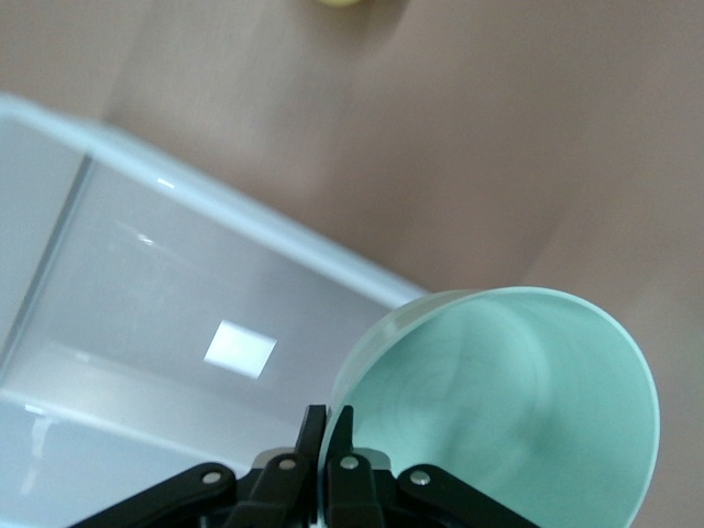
Q1. Can you tell how far the surface at (x=196, y=91) is from the camera? In mm, please.
A1. 274 millimetres or so.

Q2. Find the depth of the surface at (x=364, y=239). In mm, please.
A2. 325 millimetres.

Q3. Can you measure the surface at (x=311, y=513) to the bowl at (x=517, y=407)? In mm, please.
A3. roughly 124 millimetres

Q4. Which sits further from the lens, the surface at (x=326, y=109) or the bowl at (x=517, y=407)?
A4. Farther: the surface at (x=326, y=109)

Q5. Tell me how far it is between the surface at (x=620, y=114) and the surface at (x=326, y=109). In mm, please.
A5. It's about 230 millimetres.

